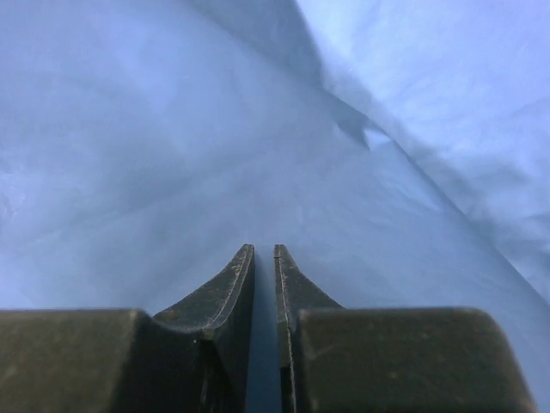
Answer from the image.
[request] What distance separates the surface at (61,300) from the camera? Measure in centimeters. Tell me briefly.
[reply] Estimated at 13.9 centimeters.
[request] Is the surface at (355,44) less than 10 centimeters away from where the picture was taken? Yes or no?
[reply] no
[request] Please tell me the depth of the surface at (66,27) as seen from the camera. Measure in centimeters. Tell me briefly.
[reply] Around 20.0 centimeters.
[request] Estimate, in the real 3D scene, the distance from the surface at (377,176) to the surface at (61,300). Measure in centimeters. Tell me briefly.
[reply] It comes to 17.7 centimeters.
[request] How far does the surface at (377,176) lie from the point of view of this shot? Measure in centimeters. Tell me briefly.
[reply] Estimated at 20.8 centimeters.
[request] which is nearer, the surface at (88,259) or the surface at (413,52)
Tell me briefly.
[reply] Going with the surface at (88,259).
[request] How far off is the surface at (92,200) from whoever took this picture? Measure in centimeters. Tell me briefly.
[reply] About 16.5 centimeters.
[request] Distance from the surface at (413,52) to the surface at (355,44)? Measure in centimeters. Tell me briefly.
[reply] roughly 4.2 centimeters
